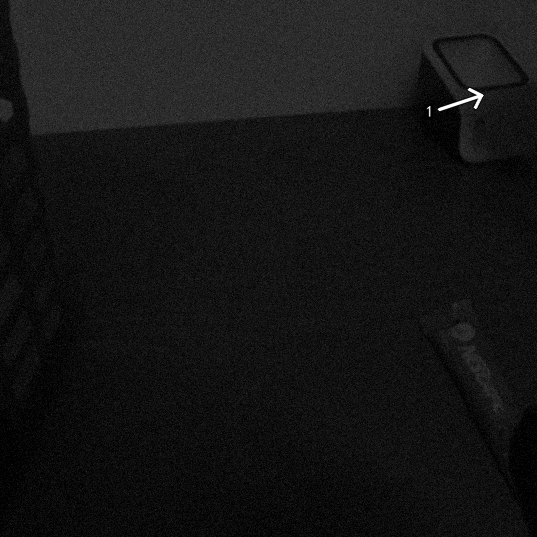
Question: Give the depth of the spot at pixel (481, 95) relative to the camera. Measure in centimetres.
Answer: Its depth is about 45.3 centimeters.

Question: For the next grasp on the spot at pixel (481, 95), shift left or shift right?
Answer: I'd say right.

